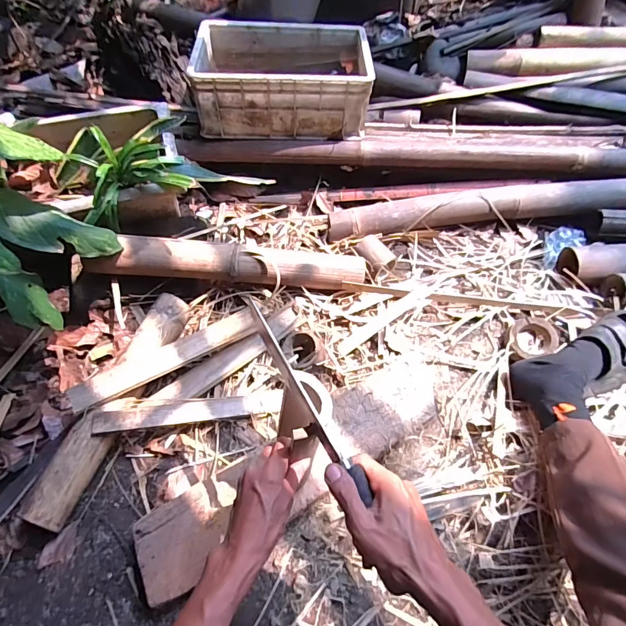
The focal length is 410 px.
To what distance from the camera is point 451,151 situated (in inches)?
37.21

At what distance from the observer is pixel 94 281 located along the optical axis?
85.6cm

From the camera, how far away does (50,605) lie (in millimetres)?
613

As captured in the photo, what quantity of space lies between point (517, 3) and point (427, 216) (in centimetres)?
79.5

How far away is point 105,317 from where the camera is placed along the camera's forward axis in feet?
2.810

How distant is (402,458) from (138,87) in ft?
3.775

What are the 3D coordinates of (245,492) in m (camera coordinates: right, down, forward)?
(-0.072, 0.192, 0.434)

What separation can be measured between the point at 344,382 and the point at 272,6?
3.260ft

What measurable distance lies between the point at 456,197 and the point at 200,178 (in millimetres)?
569

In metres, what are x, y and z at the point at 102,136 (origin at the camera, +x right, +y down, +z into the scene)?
(-0.390, -0.328, 0.753)

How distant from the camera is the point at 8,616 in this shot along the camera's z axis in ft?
2.020

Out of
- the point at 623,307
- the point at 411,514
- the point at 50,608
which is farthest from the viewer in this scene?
the point at 623,307

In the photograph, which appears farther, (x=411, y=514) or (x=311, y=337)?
(x=311, y=337)

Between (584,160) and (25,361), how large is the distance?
132.1 cm

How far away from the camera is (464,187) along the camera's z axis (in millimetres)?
1007

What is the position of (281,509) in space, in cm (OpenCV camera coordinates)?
(-3.4, 21.2, 43.7)

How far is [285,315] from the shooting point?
818 mm

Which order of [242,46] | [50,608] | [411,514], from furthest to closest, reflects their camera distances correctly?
[242,46], [50,608], [411,514]

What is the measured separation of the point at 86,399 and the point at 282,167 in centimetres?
71.8

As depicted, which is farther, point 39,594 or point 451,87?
point 451,87

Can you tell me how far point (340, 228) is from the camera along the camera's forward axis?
3.095 feet

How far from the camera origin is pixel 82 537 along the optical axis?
65.6 centimetres

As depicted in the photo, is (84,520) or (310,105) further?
(310,105)
